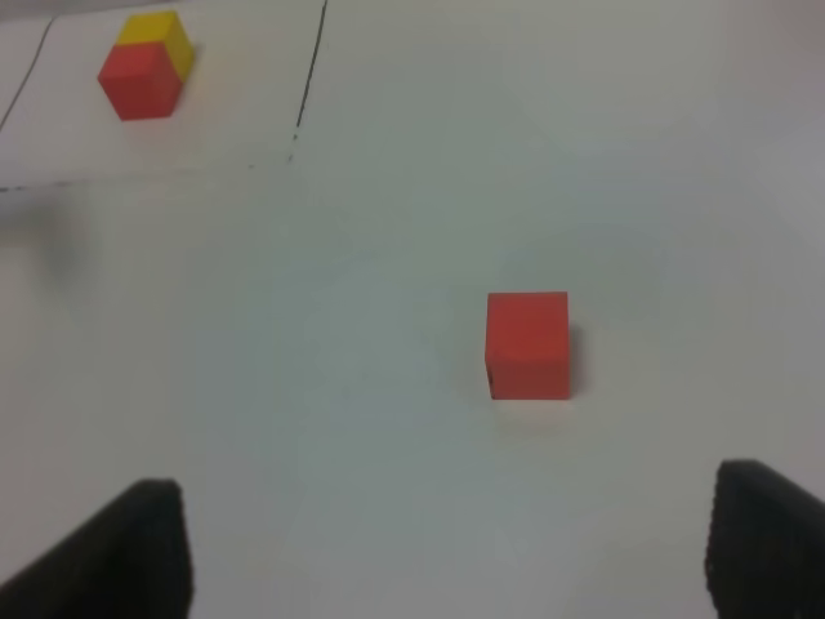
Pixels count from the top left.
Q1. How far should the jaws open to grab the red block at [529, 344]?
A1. roughly 40 mm

